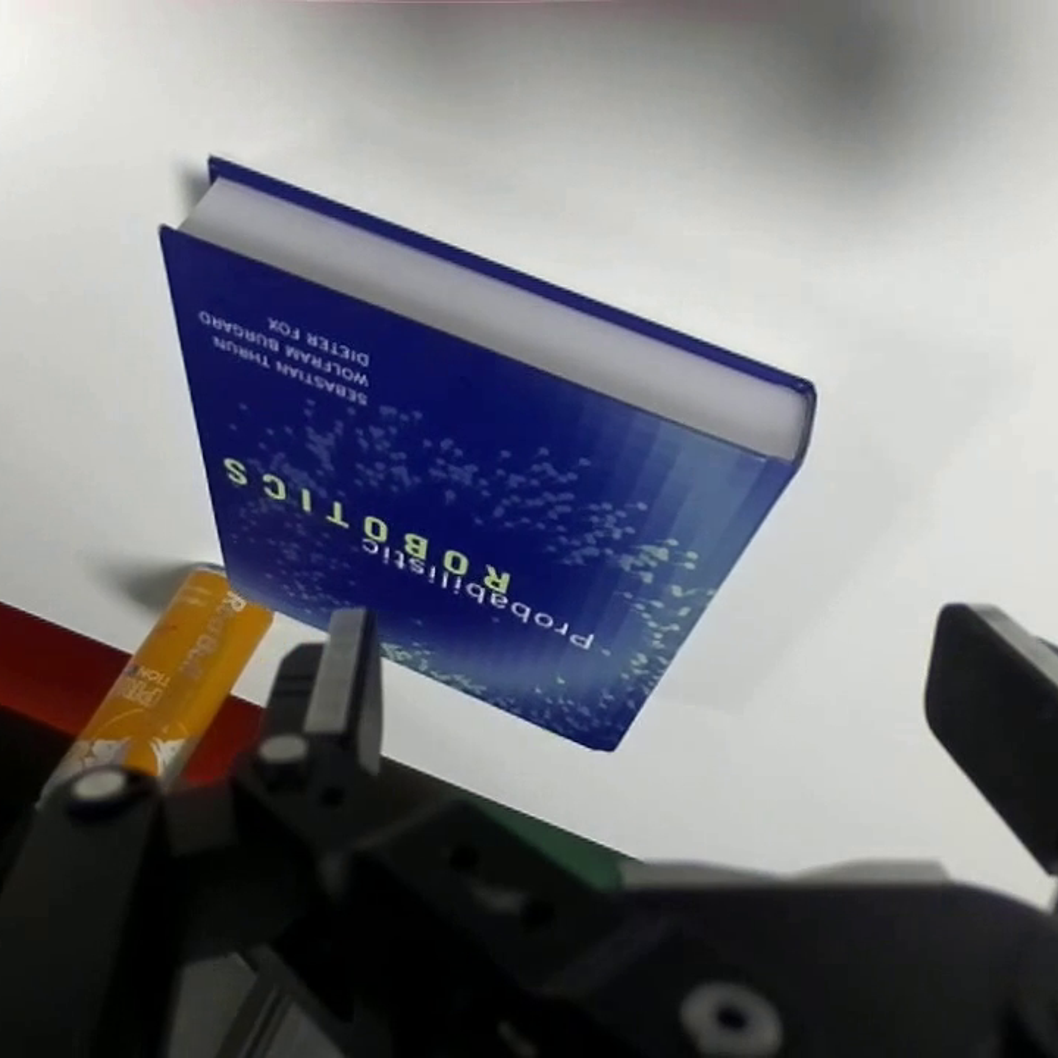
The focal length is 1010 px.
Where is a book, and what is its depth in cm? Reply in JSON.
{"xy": [501, 465], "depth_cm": 33.1}
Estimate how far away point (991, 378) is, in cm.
27.3
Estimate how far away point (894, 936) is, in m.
0.08
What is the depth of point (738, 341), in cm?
29.8
